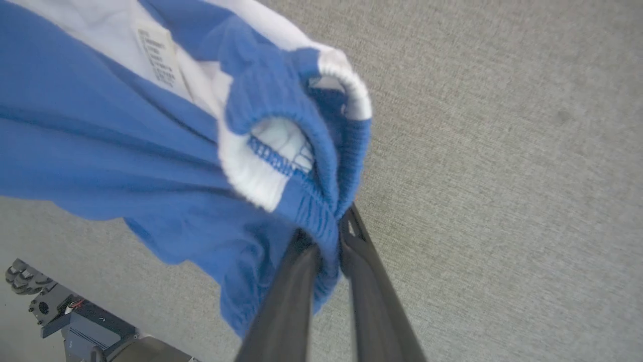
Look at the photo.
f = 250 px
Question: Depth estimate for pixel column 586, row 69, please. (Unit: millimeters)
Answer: Approximately 113mm

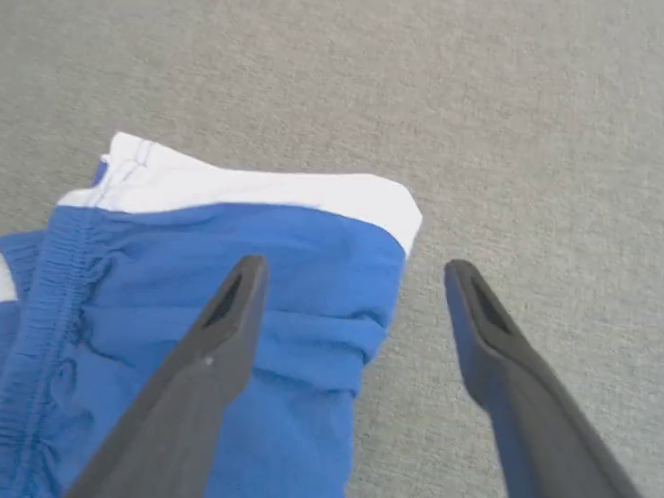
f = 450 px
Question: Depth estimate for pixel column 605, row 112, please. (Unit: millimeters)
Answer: Approximately 235mm

